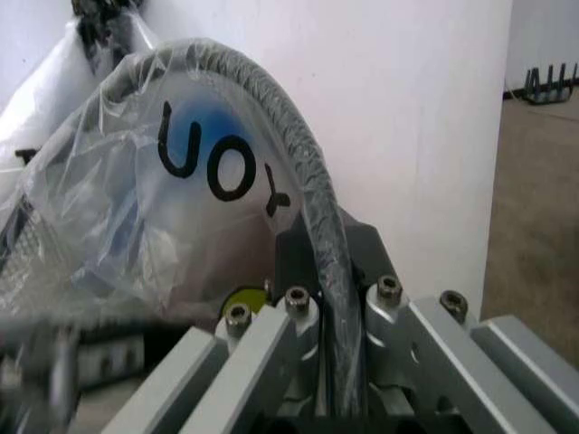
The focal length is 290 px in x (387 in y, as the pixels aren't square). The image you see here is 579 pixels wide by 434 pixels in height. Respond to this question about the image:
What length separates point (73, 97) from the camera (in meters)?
0.35

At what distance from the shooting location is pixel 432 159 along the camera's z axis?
433 mm

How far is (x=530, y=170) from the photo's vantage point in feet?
4.40

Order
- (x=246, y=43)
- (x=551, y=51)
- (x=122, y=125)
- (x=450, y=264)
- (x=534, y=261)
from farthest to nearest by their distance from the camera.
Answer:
(x=551, y=51) > (x=534, y=261) > (x=450, y=264) > (x=246, y=43) > (x=122, y=125)

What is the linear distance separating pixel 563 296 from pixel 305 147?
0.98 metres

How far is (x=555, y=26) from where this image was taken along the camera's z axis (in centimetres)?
217.7

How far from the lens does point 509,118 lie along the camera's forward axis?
1.98 meters

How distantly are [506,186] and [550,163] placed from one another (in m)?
0.35

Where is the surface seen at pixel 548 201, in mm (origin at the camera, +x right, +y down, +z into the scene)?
(1012, -54, 1120)

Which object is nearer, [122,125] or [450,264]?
[122,125]

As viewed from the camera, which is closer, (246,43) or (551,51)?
(246,43)

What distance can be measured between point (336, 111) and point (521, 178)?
51.67 inches

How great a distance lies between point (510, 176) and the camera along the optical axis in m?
1.31

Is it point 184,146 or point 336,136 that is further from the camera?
point 336,136

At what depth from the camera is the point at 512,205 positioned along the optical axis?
112.4 cm

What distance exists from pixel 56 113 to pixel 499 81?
1.880 ft

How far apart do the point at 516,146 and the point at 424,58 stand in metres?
1.61

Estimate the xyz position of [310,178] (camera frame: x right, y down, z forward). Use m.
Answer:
(0.009, -0.011, 0.103)

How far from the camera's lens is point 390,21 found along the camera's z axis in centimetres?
37.7

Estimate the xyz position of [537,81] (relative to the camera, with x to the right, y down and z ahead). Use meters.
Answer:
(2.014, -0.827, 2.327)

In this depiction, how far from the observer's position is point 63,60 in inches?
13.43

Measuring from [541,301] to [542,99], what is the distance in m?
2.17

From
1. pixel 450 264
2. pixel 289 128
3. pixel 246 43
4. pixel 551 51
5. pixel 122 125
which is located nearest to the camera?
pixel 289 128
